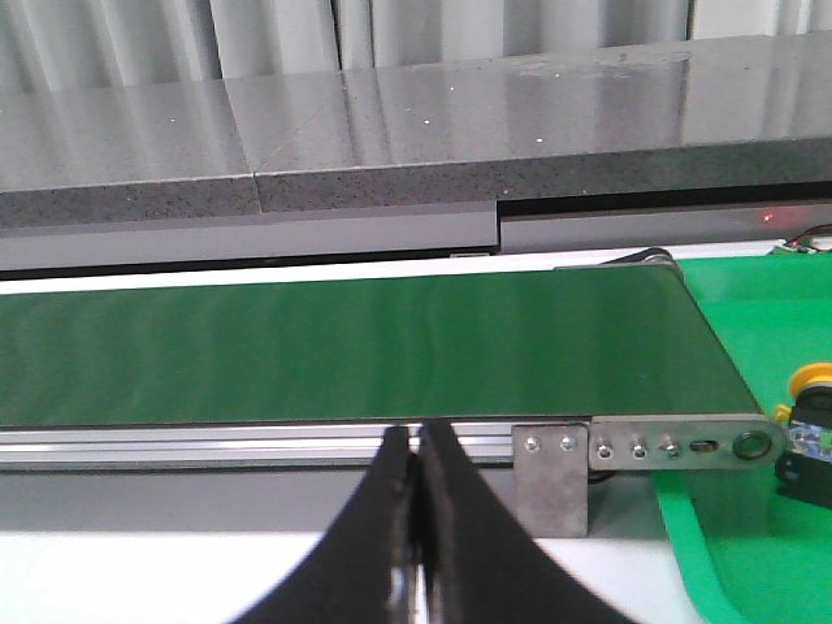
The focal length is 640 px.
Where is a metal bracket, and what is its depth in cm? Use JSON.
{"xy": [550, 451], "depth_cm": 29.4}
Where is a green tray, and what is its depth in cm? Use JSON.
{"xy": [752, 546], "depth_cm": 30.1}
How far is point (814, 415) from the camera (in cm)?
33.1
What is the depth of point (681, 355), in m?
0.325
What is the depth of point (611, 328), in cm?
35.3
